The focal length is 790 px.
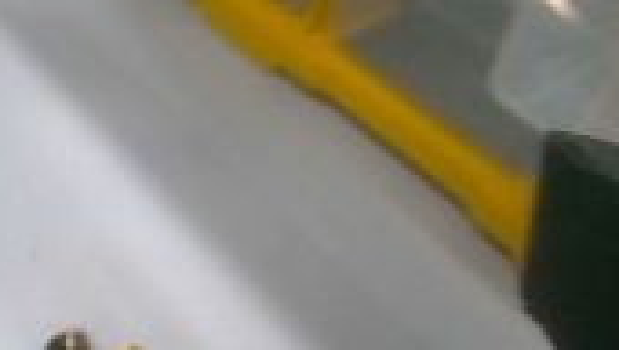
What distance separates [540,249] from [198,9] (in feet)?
1.026

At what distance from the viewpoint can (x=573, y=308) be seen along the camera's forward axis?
0.318ft

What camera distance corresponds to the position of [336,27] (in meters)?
0.343

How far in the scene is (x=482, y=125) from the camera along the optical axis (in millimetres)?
309

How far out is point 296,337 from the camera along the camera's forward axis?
26.6cm

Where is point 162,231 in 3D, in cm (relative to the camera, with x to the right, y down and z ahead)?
(-5.3, 2.0, 28.4)

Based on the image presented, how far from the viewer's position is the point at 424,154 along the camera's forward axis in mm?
319

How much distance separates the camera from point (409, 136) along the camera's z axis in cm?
32.3

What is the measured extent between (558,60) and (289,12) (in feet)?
0.672

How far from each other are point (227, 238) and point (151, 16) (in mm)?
143

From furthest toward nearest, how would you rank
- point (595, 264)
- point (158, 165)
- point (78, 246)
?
point (158, 165) → point (78, 246) → point (595, 264)

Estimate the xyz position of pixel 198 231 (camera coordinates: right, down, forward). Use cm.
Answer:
(-4.1, 2.0, 28.8)

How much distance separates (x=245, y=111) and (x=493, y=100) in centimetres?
10.1

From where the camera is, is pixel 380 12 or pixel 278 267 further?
pixel 380 12

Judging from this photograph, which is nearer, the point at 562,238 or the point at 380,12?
the point at 562,238

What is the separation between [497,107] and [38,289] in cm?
17.4

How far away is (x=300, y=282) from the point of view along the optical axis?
283 millimetres

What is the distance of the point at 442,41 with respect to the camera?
309mm

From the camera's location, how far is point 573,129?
0.555ft

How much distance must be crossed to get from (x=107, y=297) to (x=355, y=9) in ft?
0.514

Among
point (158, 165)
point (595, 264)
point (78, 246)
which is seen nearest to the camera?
point (595, 264)

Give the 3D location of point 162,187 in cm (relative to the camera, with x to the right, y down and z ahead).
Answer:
(-5.7, 0.5, 29.9)

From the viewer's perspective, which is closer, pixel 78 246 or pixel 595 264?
pixel 595 264
